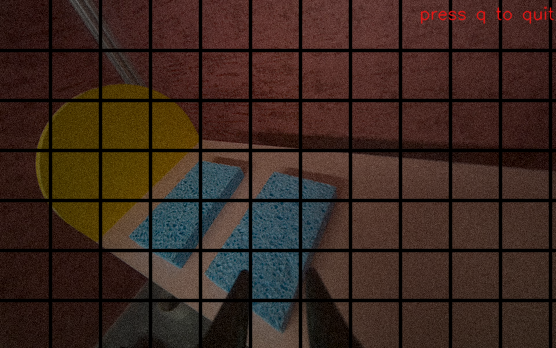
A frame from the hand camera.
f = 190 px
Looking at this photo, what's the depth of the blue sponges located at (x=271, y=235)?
about 173 mm
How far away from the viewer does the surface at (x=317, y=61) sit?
about 314 mm
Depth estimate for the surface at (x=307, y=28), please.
about 290 mm
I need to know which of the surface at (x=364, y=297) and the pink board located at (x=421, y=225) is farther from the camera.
the pink board located at (x=421, y=225)
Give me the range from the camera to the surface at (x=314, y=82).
about 338 mm
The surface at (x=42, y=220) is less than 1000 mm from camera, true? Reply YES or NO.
YES
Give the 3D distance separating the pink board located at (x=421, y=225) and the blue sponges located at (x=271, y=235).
about 126 mm
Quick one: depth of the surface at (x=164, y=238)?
about 198 mm
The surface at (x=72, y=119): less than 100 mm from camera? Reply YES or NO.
NO
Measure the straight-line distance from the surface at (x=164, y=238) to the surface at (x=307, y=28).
about 319 mm
